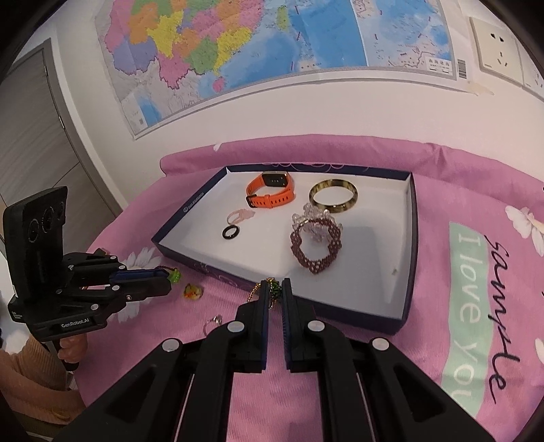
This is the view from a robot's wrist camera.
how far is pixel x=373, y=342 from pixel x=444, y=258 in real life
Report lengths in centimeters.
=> Approximately 15.3 cm.
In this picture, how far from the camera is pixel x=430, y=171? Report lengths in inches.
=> Approximately 9.2 in.
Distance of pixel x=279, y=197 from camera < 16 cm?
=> No.
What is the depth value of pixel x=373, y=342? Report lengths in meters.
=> Approximately 0.066 m.
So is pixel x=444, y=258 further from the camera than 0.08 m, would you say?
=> Yes.
